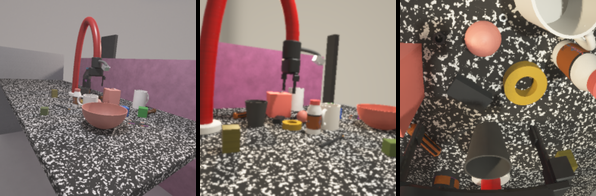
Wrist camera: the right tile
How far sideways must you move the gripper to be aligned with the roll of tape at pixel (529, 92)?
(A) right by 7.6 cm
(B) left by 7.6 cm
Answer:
(A) right by 7.6 cm
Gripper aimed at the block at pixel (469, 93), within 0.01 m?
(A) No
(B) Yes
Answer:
(A) No
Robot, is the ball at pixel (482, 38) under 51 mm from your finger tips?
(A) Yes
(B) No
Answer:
(B) No
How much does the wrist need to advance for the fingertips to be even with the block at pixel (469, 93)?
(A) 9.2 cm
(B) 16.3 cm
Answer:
(A) 9.2 cm
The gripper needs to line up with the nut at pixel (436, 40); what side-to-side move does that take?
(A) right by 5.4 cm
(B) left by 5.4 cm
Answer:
(B) left by 5.4 cm
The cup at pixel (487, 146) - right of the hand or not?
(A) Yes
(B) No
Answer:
(A) Yes
